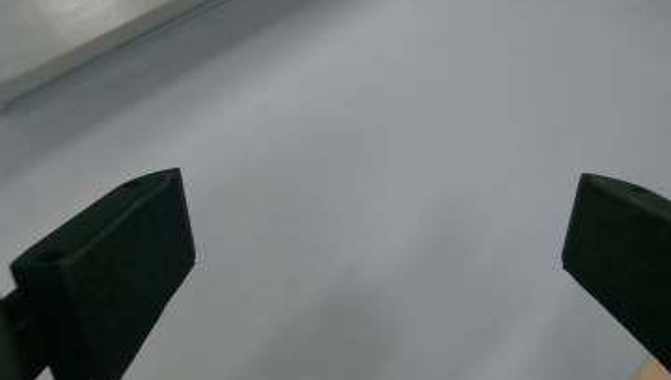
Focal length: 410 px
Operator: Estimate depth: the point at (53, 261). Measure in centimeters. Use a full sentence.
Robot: From the viewpoint of this photo, the point at (53, 261) is 6.1 cm away.
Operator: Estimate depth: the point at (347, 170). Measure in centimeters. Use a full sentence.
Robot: From the viewpoint of this photo, the point at (347, 170) is 17.7 cm away.
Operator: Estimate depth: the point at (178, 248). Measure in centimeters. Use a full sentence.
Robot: From the viewpoint of this photo, the point at (178, 248) is 8.9 cm away.
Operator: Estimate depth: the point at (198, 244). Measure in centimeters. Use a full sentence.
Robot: From the viewpoint of this photo, the point at (198, 244) is 16.0 cm away.
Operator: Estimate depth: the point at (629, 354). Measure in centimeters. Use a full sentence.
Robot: From the viewpoint of this photo, the point at (629, 354) is 13.0 cm away.
